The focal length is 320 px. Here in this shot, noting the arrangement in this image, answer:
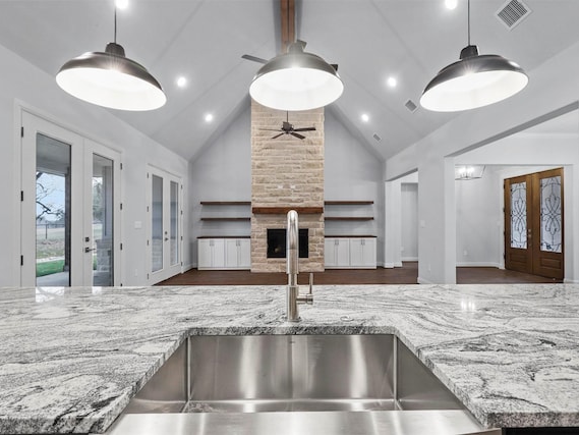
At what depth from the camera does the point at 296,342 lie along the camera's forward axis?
110cm

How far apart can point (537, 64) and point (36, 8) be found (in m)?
4.42

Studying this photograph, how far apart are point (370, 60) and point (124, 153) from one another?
3.74 m

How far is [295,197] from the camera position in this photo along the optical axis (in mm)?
7394

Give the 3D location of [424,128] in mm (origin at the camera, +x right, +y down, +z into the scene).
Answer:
(2249, -1471, 5345)

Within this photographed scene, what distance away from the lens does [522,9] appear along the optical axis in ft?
8.82

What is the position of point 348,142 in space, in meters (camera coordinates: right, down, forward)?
(1.51, -1.93, 8.25)

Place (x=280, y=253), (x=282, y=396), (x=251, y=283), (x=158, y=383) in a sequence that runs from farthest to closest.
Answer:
(x=280, y=253)
(x=251, y=283)
(x=282, y=396)
(x=158, y=383)

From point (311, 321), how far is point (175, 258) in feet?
21.1

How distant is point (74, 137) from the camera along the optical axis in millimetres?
3586

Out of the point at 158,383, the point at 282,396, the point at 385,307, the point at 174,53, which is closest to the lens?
the point at 158,383

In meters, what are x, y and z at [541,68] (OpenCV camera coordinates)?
(2.38, -1.40, 3.02)

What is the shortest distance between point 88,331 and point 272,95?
3.96 ft

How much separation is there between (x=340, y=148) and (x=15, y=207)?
6811 millimetres

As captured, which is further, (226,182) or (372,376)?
(226,182)

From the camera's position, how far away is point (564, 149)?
18.7 ft

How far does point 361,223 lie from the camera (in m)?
8.25

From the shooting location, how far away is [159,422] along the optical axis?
24.2 inches

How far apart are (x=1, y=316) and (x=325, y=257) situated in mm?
6878

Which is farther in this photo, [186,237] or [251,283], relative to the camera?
[186,237]

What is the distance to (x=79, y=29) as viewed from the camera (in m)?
2.95

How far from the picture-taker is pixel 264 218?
742 centimetres
